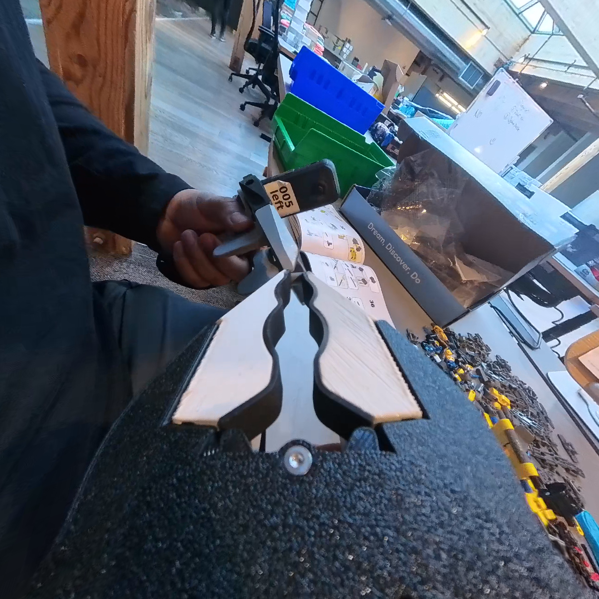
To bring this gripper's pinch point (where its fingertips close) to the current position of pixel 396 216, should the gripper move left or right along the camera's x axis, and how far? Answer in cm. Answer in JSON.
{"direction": "right", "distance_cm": 19.4}

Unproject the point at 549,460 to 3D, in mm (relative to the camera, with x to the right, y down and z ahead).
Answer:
(322, 207, 324)

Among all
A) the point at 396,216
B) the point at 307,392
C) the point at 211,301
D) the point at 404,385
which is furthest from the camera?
the point at 211,301

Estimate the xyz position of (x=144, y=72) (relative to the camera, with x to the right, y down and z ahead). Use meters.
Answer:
(-0.431, -0.633, 0.700)

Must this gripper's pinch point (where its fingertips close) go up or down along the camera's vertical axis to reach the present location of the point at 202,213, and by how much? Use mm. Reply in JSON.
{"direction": "up", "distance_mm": 66}

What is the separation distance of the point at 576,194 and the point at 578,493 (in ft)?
23.405

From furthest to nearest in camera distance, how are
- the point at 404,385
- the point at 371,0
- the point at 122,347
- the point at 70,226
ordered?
the point at 371,0
the point at 122,347
the point at 70,226
the point at 404,385

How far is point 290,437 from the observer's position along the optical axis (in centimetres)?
20.2

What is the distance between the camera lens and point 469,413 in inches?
2.57

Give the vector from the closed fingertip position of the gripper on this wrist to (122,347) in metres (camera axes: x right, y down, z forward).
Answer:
(-0.195, 0.066, 0.124)

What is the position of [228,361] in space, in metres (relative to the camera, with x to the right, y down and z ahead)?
(-0.022, 0.020, 0.079)

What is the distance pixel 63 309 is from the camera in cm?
16.9

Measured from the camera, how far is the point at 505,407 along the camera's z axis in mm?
358

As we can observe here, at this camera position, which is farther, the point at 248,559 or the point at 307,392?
the point at 307,392

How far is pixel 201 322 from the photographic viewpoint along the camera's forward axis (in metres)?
0.352

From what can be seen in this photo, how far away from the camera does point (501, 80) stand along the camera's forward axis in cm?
226.8

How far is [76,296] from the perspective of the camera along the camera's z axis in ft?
0.594

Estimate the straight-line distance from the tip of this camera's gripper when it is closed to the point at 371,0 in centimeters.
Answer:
749.5

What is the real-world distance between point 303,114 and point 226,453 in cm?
74.4

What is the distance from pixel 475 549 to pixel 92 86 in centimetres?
100.1

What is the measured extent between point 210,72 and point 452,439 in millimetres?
4680

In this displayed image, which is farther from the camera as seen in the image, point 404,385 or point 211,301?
point 211,301

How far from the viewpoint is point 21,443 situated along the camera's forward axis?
0.134 meters

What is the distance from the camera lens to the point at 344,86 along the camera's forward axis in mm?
732

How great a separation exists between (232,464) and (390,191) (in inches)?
21.45

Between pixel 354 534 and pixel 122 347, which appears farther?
pixel 122 347

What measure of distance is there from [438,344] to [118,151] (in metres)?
0.479
